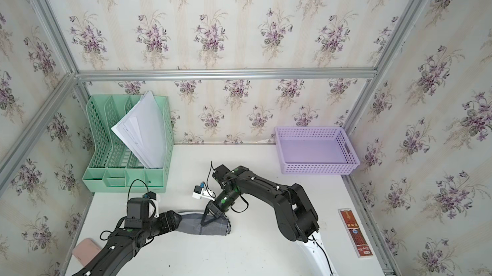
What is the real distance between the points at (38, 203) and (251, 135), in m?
0.931
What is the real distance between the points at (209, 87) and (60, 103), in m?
0.566
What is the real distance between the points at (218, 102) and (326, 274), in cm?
79.1
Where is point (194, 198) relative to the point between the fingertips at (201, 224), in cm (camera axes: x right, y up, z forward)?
-2.7, 10.0, -0.6
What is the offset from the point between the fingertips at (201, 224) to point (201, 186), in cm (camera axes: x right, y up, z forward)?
0.0, 14.4, 0.1
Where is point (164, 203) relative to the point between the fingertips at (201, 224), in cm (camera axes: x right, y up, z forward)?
-17.4, 5.3, 17.6
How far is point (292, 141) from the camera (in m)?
1.254
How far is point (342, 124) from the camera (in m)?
1.195
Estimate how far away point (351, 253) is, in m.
0.889
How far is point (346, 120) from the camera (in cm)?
116.7
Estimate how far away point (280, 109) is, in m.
1.137
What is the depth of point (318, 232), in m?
0.642
